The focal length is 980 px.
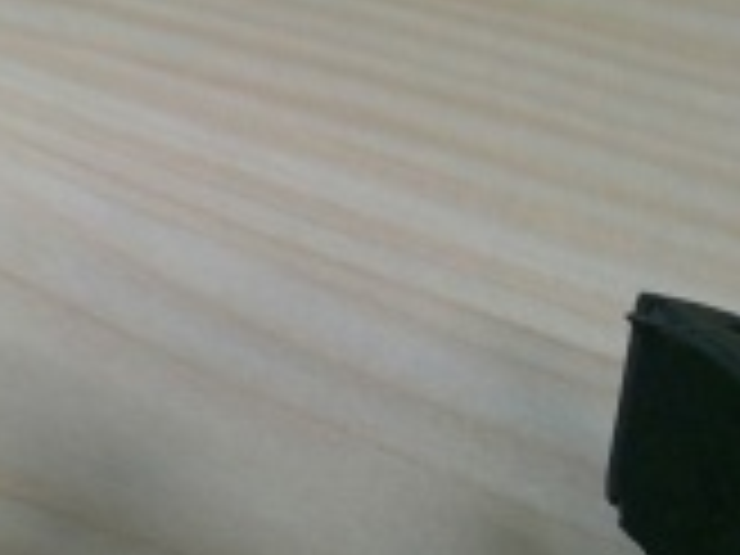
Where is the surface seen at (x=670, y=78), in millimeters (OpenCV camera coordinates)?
(44, -30, 157)

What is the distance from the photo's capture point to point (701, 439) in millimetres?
88

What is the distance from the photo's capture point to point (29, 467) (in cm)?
11.3

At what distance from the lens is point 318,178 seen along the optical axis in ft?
0.459

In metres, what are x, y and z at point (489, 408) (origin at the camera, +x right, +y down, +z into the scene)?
(0.014, 0.016, 0.126)

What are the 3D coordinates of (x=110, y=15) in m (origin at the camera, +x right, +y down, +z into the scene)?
(-0.041, -0.042, 0.151)

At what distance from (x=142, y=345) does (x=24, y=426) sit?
18 millimetres

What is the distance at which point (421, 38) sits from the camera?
0.511 ft

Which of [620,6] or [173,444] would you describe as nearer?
[173,444]

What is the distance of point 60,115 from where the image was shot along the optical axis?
140 mm

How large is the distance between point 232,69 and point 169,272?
0.121ft

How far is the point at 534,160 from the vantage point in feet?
0.480

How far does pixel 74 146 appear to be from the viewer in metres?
0.138

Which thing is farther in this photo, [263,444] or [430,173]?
[430,173]

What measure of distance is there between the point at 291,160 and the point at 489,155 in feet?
0.093

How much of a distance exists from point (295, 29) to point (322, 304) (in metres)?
0.049

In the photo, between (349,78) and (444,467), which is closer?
(444,467)

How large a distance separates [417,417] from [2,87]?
78mm

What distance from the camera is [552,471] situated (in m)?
0.123

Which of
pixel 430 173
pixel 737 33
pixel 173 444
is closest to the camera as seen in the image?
pixel 173 444

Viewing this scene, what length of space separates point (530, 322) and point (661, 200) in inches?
1.12

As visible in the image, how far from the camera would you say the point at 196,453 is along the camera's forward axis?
0.117 meters

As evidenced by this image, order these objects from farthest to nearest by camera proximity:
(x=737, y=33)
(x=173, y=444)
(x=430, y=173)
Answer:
(x=737, y=33) → (x=430, y=173) → (x=173, y=444)
